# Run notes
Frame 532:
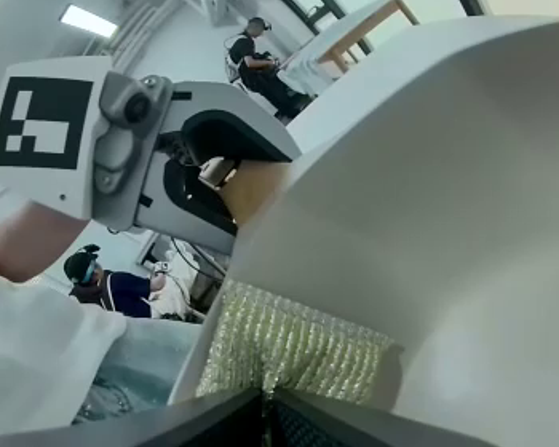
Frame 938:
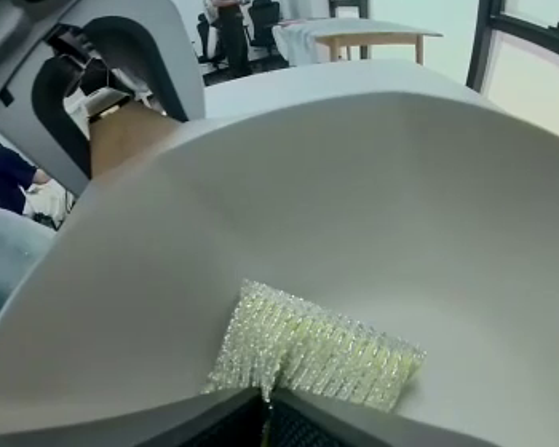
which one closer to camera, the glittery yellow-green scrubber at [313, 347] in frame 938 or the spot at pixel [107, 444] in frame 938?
Of the two, the glittery yellow-green scrubber at [313, 347] in frame 938 and the spot at pixel [107, 444] in frame 938, the one nearest the camera is the spot at pixel [107, 444] in frame 938.
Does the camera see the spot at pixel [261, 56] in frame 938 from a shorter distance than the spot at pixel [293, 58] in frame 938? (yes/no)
no
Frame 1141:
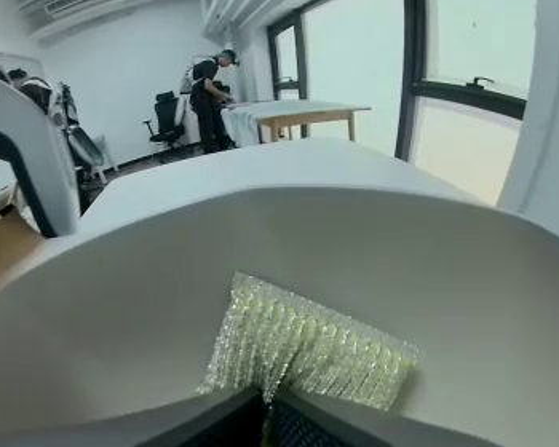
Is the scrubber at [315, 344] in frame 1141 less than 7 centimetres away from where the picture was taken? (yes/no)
no
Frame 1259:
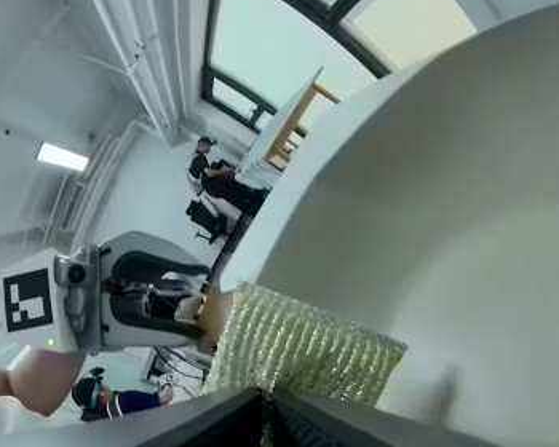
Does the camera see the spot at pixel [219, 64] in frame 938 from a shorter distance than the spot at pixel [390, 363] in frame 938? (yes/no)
no
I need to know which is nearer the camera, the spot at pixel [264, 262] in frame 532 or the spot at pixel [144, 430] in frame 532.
Of the spot at pixel [264, 262] in frame 532 and the spot at pixel [144, 430] in frame 532, nearest the camera position is the spot at pixel [144, 430] in frame 532.
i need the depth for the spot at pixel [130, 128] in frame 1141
The spot at pixel [130, 128] in frame 1141 sits 368.5 centimetres from the camera.
